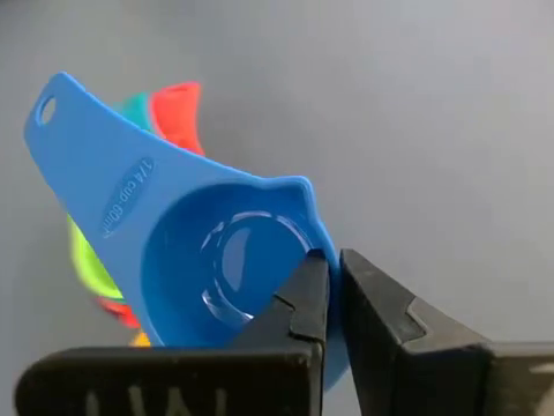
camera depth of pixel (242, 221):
12.4 cm.
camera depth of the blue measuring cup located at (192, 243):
12.6 cm.
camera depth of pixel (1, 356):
23.4 cm.
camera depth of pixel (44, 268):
25.2 cm.
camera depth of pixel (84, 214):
13.5 cm.
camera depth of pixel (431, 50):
24.3 cm.
